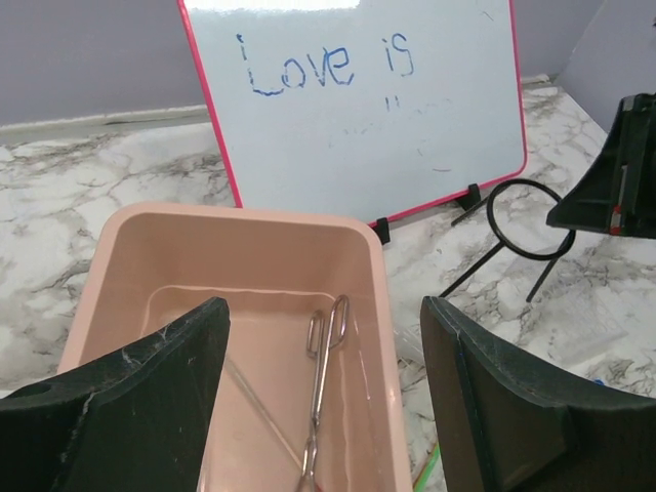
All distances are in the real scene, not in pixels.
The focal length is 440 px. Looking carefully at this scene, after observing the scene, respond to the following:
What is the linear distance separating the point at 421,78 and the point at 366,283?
0.30 meters

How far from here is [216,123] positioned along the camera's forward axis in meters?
0.44

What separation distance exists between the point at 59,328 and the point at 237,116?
0.27 metres

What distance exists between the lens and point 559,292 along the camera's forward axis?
1.810ft

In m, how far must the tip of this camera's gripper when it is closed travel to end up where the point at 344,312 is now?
0.27

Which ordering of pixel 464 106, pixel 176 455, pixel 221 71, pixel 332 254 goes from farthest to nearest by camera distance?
1. pixel 464 106
2. pixel 221 71
3. pixel 332 254
4. pixel 176 455

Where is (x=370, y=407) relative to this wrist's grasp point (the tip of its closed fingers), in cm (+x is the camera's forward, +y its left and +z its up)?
(17.8, -3.2, -9.9)

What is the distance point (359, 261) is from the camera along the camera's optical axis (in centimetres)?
38.0

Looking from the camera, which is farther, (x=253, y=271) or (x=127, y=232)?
(x=253, y=271)

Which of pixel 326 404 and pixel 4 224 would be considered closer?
pixel 326 404

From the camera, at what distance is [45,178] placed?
1.738ft

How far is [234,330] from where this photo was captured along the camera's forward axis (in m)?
0.45

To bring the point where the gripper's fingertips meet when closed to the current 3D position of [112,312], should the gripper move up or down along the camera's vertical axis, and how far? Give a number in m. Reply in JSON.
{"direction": "down", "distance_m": 0.028}

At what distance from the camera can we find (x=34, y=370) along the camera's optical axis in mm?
405

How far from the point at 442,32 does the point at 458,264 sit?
28.5 cm

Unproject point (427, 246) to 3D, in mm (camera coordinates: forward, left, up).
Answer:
(561, -128, -1)

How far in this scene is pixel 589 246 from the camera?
609 mm

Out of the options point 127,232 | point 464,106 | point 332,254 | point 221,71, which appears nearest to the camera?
point 127,232

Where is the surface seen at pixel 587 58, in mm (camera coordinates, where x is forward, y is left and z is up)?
(833, -503, 362)

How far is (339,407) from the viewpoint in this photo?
0.40 meters

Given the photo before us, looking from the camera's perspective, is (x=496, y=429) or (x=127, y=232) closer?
(x=496, y=429)

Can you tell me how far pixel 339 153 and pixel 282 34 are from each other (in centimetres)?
13.4

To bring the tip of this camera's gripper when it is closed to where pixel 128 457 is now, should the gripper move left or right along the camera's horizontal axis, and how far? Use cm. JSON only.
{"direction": "left", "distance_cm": 3.5}

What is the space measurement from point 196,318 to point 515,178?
0.63 meters

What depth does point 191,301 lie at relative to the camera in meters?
0.44

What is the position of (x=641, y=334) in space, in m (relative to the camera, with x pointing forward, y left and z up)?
(0.534, -0.394, -0.112)

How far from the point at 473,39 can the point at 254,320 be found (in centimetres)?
43.4
